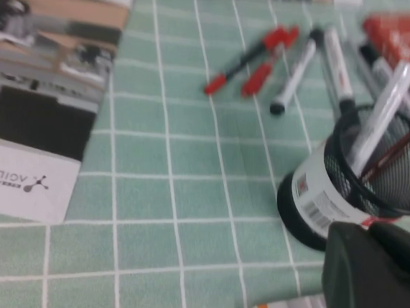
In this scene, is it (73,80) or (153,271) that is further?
(73,80)

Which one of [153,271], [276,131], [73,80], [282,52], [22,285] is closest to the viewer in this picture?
[22,285]

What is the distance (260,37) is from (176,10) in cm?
9.6

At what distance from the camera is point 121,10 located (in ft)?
1.447

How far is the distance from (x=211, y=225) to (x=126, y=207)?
0.231 ft

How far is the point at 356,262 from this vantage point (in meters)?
0.089

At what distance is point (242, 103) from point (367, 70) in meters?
0.177

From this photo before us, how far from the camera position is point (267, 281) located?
13.48 inches

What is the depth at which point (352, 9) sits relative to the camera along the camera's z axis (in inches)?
22.32

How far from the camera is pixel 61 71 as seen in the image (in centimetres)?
38.2

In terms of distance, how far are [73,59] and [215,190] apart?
173 mm

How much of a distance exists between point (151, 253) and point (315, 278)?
136 millimetres

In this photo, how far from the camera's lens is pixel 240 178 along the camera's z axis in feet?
1.259

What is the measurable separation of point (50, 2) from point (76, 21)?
0.032 meters

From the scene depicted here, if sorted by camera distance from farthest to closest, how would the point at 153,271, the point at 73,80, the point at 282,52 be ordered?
1. the point at 282,52
2. the point at 73,80
3. the point at 153,271

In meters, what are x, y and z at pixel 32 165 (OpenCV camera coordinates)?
(-0.131, 0.009, 0.331)

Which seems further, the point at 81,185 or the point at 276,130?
the point at 276,130

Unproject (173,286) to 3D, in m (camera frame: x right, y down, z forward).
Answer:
(-0.023, 0.098, 0.319)

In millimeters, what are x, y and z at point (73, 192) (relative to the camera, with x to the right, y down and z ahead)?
(-101, 29, 332)

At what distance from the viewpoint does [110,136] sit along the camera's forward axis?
0.365m

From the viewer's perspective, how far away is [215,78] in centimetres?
43.3

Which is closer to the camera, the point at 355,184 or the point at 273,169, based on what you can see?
the point at 355,184

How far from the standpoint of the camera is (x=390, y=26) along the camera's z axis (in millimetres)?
544
